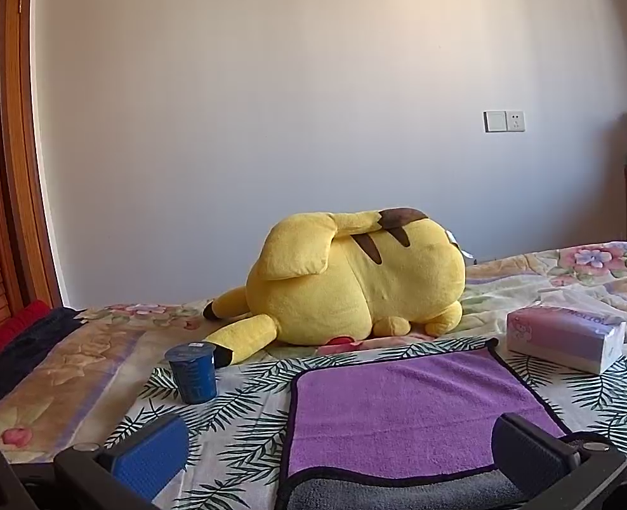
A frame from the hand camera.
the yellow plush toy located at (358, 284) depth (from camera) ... 0.796 m
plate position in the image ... plate not visible
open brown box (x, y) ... no open brown box visible
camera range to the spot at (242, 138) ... 1.785 m
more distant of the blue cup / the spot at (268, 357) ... the spot at (268, 357)
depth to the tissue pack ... 0.542 m
